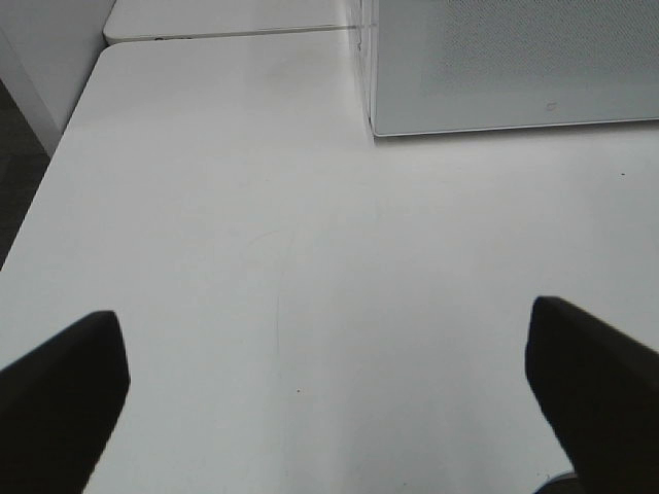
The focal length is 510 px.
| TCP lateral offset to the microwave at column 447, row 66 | 11.4 cm to the right |
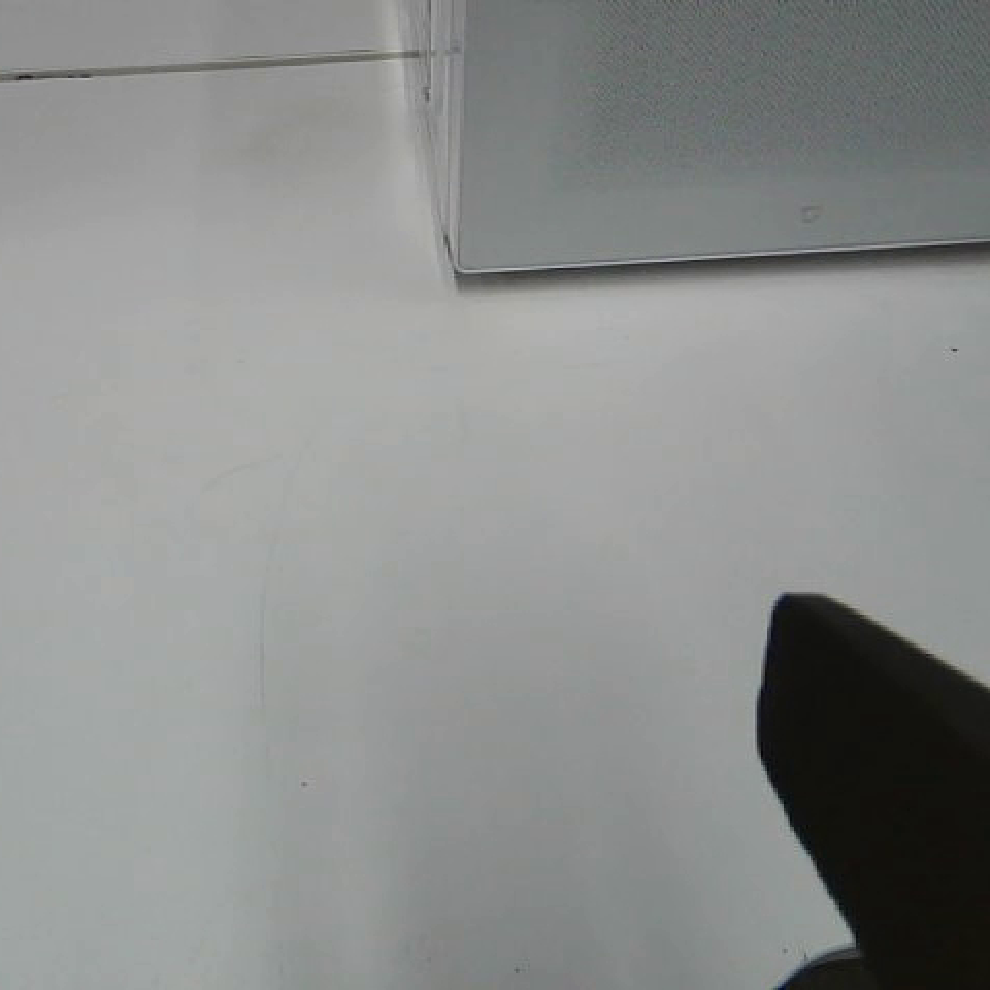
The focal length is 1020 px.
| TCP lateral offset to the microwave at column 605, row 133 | 11.6 cm to the right |
